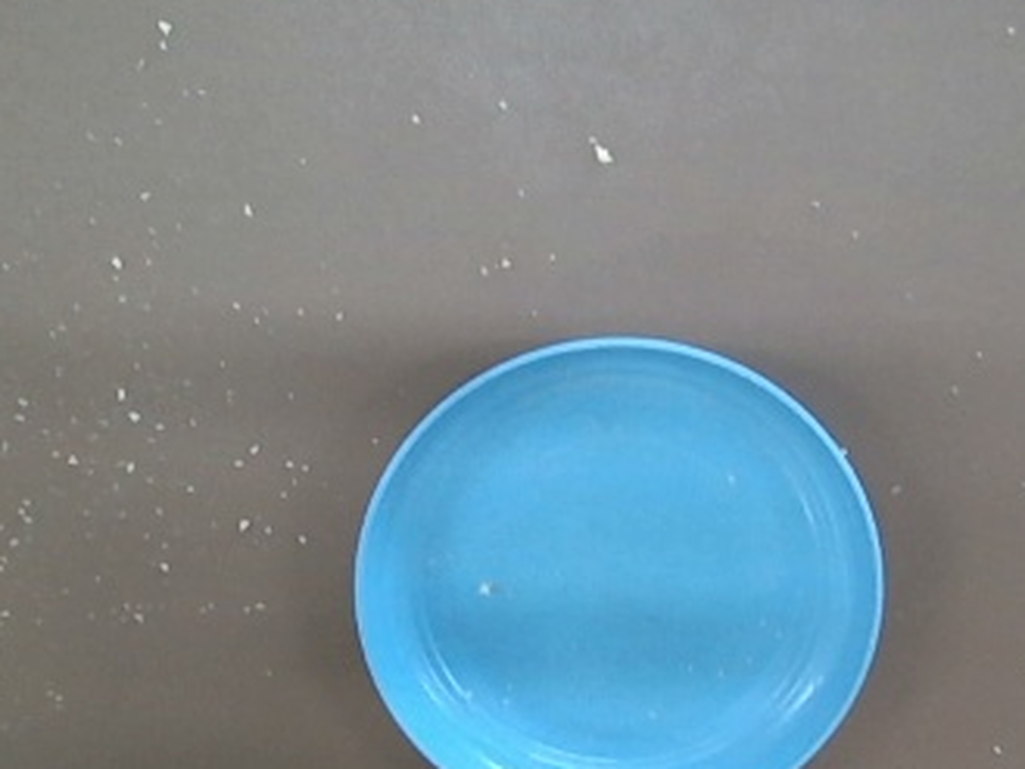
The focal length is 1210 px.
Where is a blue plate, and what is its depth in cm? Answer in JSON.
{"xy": [621, 565], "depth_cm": 46.8}
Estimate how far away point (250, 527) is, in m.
0.47
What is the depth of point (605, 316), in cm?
44.7
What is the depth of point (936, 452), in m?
0.47
